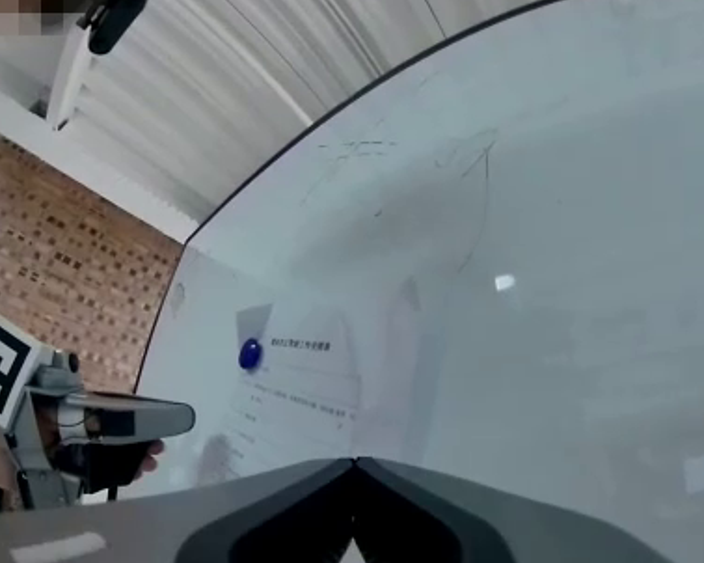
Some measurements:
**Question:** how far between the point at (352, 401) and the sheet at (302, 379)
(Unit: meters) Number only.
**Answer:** 0.049

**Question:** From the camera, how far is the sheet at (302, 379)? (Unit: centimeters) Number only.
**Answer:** 18.1

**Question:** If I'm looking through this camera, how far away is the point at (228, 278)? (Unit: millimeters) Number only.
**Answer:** 368

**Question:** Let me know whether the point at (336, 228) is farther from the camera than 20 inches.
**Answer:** No.

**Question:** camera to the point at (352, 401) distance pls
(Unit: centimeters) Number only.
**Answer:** 14.6

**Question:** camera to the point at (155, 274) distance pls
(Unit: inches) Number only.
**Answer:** 72.0

